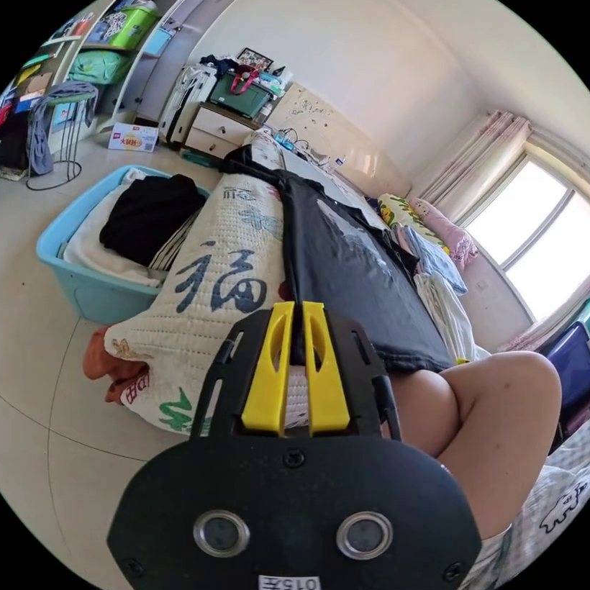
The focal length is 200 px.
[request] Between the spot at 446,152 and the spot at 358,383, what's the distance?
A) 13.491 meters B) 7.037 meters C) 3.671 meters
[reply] C
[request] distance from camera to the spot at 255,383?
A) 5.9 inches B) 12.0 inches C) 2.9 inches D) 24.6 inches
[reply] C
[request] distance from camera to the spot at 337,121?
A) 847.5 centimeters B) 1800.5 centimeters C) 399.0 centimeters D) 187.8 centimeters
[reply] D
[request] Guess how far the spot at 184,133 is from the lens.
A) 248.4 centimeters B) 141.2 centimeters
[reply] B
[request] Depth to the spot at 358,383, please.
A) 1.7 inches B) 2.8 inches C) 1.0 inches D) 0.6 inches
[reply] B
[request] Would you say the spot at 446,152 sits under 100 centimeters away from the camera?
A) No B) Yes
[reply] A
